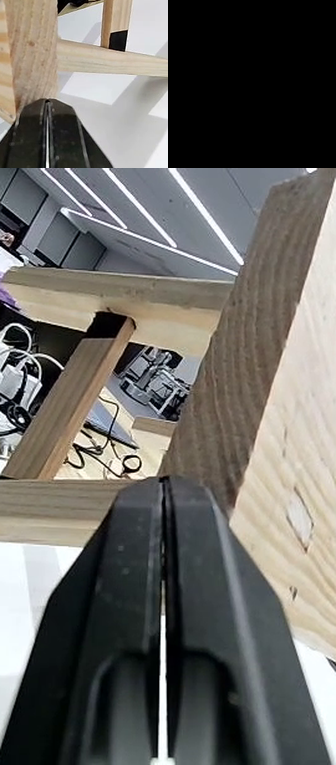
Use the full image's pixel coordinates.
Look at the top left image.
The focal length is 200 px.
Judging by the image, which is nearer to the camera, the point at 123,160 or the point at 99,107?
the point at 123,160

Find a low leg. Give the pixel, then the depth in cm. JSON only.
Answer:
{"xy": [121, 62], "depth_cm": 18.4}

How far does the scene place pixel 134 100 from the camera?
0.894ft

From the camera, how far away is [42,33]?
94 millimetres

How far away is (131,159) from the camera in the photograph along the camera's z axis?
218mm

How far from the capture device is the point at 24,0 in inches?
3.24

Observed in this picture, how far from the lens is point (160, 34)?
0.34 meters

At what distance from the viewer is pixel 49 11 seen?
94 mm

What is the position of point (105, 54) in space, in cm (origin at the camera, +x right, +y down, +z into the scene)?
(1.6, -2.3, 16.5)

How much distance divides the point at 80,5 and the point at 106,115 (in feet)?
1.66

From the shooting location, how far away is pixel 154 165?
0.668 feet

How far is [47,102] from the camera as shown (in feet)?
0.30

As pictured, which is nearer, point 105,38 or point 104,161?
point 104,161

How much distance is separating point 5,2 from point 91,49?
0.08 metres

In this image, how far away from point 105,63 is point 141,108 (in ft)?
0.37

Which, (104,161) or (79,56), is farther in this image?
(79,56)

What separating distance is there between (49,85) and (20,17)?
3.7cm

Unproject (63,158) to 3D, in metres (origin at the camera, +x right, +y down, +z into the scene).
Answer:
(-0.006, 0.022, 0.060)
